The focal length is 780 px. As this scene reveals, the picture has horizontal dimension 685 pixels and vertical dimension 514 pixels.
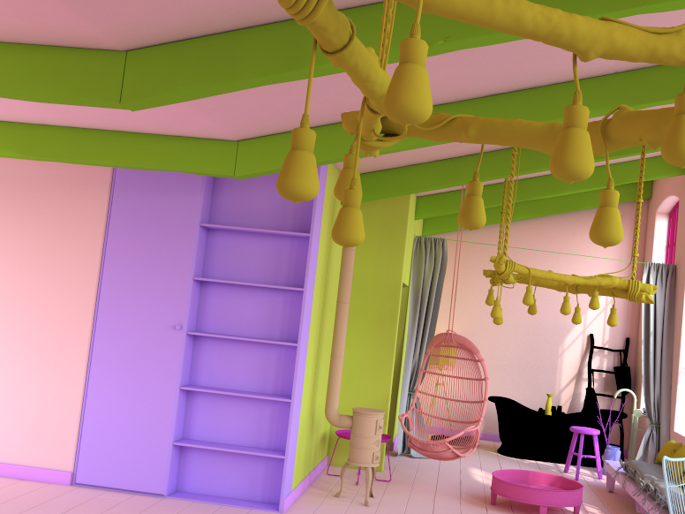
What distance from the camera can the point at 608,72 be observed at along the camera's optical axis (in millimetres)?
5624

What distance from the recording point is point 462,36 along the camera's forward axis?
379 centimetres

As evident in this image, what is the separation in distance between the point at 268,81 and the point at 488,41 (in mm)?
1121

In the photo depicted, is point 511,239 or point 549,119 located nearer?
point 549,119

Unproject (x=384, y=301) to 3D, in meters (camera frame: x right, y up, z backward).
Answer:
(0.47, -0.50, -8.77)

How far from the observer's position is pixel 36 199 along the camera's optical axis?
710cm

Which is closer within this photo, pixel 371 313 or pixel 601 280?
pixel 601 280

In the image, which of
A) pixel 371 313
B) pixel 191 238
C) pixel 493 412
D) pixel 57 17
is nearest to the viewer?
pixel 57 17

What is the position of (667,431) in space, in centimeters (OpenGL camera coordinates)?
(394, -211, -930)

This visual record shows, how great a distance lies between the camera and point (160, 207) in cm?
691

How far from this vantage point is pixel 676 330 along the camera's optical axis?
9417mm

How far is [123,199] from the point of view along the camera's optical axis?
696cm

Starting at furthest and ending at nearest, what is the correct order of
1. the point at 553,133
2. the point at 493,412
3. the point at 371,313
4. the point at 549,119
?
the point at 493,412 > the point at 371,313 > the point at 549,119 > the point at 553,133

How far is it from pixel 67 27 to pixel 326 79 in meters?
1.64

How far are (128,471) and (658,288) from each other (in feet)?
21.7

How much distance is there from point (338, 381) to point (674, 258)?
5.80 m

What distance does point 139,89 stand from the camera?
158 inches

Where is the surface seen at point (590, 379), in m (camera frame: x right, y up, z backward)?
(3.64, -1.79, -11.29)

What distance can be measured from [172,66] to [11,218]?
3807 mm

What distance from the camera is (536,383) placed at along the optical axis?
11602mm

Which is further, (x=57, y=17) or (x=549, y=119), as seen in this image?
(x=549, y=119)

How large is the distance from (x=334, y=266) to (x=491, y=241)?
15.1 feet

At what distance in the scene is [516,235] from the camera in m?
11.8
